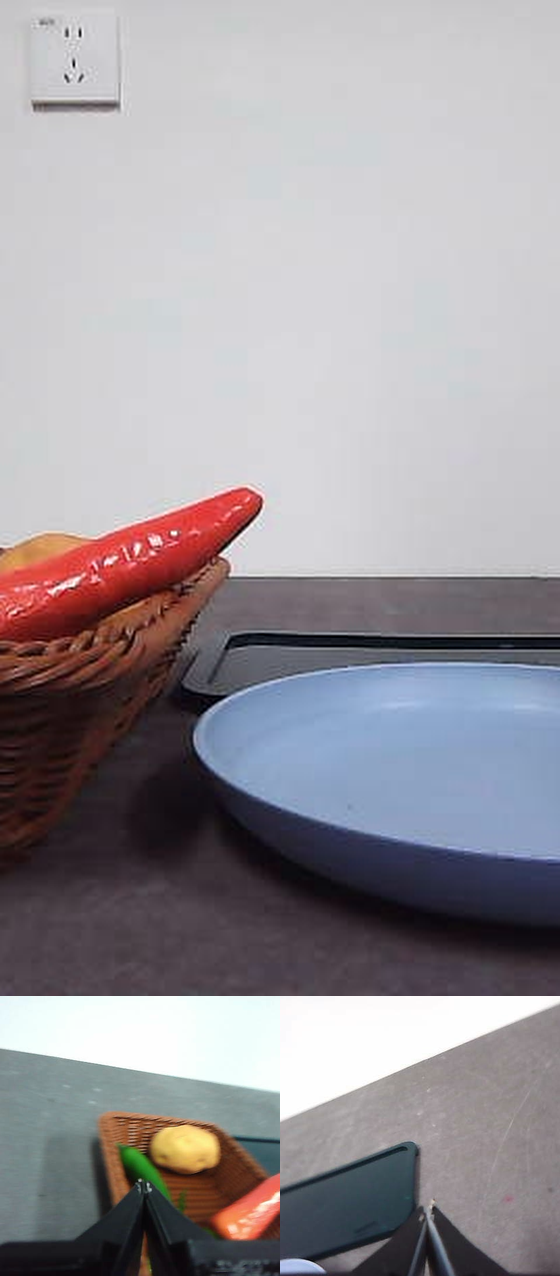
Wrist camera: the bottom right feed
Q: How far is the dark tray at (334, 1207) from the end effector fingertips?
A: About 285mm.
